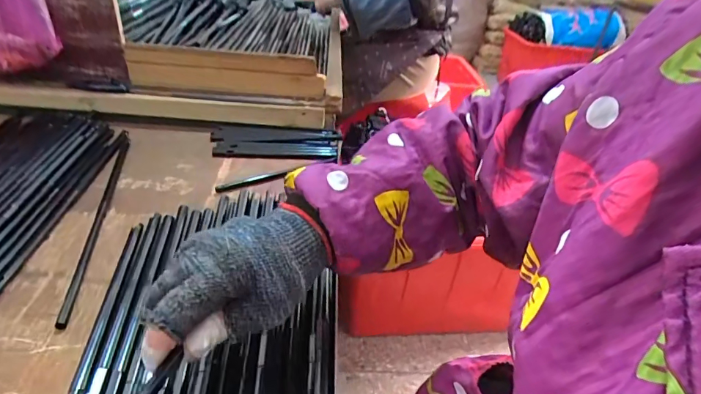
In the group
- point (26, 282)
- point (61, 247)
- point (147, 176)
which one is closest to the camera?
point (26, 282)

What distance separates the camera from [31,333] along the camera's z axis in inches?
13.77

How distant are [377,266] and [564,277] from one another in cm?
14.9

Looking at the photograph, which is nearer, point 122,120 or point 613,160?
point 613,160

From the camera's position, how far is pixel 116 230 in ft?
1.551

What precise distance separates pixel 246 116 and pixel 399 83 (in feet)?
2.336

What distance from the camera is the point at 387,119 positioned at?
121.8 centimetres

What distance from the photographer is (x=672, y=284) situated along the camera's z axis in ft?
0.482

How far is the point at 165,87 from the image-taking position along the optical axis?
2.307 feet

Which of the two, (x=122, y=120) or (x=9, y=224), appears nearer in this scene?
(x=9, y=224)

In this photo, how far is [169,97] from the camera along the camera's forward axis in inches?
26.29

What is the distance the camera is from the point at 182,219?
0.489 metres

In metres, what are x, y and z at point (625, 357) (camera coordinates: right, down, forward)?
(0.118, 0.069, 0.178)

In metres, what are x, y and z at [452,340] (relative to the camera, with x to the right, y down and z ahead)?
(0.284, 0.398, 1.145)

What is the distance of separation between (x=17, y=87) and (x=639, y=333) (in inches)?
32.75

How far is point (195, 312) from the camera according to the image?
0.759 ft

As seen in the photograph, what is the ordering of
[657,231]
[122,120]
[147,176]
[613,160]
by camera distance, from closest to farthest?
[657,231]
[613,160]
[147,176]
[122,120]

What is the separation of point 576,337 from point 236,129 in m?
0.590

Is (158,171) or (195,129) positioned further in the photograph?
(195,129)

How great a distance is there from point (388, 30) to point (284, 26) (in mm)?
282

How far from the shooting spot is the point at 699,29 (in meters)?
0.188

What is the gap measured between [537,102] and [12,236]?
0.516 m

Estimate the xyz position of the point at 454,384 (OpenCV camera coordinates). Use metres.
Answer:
(0.086, 0.155, 0.340)
